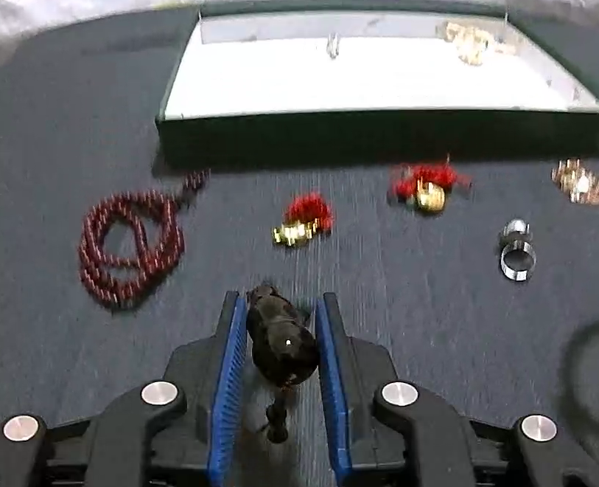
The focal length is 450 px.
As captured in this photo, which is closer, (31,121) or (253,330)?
(253,330)

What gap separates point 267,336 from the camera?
0.373 ft

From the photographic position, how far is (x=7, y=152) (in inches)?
11.45

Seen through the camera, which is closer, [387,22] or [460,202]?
[460,202]

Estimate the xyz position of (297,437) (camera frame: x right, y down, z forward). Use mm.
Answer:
(0, 73, 160)

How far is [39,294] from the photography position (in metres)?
0.20

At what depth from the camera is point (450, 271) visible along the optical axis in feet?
0.70

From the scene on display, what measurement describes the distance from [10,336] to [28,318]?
13 millimetres

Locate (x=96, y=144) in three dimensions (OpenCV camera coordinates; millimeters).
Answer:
(-144, -68, 295)

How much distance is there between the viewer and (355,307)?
0.661 feet

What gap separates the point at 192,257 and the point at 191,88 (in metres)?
0.18

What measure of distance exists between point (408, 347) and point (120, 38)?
0.47 metres

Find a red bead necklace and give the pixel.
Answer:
(127, 250)

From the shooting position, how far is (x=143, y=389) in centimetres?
8.0

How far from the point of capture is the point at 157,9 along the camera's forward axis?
22.27 inches

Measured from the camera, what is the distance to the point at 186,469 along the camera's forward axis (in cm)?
6.4

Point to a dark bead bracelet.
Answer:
(278, 346)

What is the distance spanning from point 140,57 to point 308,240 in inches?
11.73
